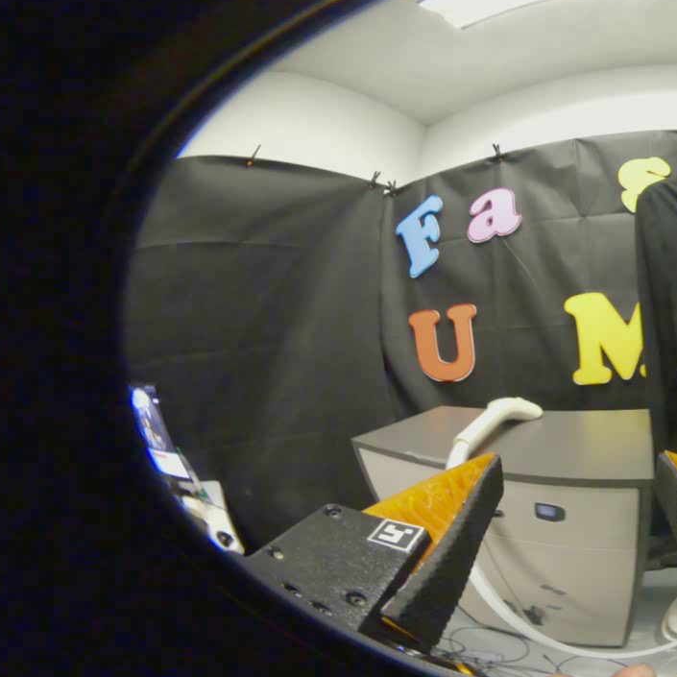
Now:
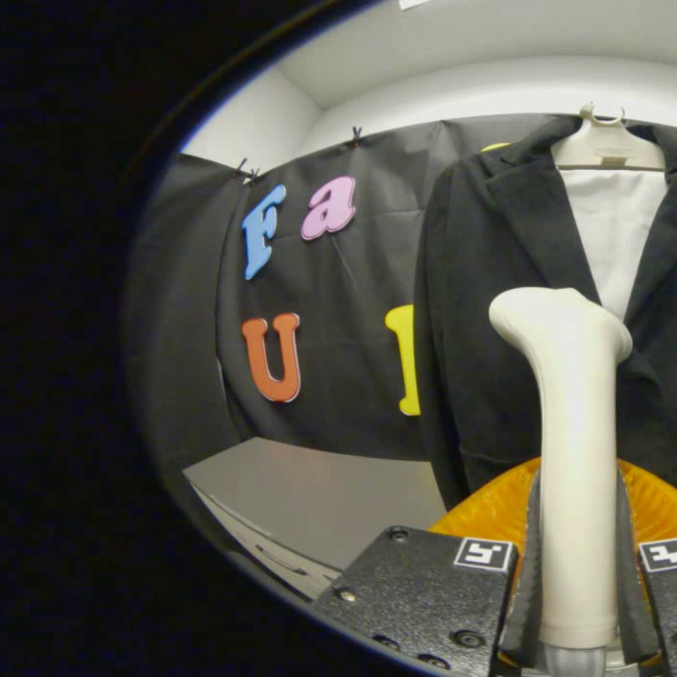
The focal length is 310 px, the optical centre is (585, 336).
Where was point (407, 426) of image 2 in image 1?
[579, 394]
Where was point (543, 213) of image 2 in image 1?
out of view
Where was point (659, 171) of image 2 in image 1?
out of view
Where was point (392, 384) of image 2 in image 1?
[568, 359]
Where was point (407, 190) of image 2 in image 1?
[565, 200]
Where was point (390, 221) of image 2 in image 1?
[557, 226]
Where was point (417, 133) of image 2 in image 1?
[559, 151]
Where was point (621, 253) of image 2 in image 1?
out of view
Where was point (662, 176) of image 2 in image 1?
out of view
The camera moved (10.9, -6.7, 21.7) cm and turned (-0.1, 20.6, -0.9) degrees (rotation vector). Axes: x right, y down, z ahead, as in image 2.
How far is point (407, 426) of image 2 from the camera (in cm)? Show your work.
Match in image 1: (579, 394)
Lens distortion: too large to triangulate
Estimated depth ≈ 69.4 cm
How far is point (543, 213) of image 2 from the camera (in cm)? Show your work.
Match in image 1: out of view, so can't triangulate
Estimated depth ≈ 28.4 cm
